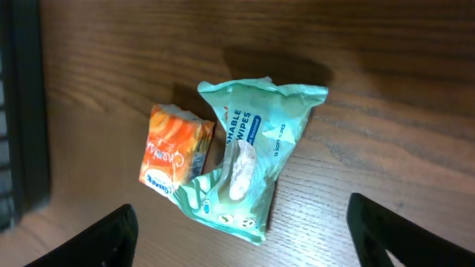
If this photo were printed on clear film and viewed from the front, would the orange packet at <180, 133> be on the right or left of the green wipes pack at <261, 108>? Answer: left
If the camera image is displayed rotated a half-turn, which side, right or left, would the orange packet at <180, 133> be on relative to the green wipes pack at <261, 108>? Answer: right
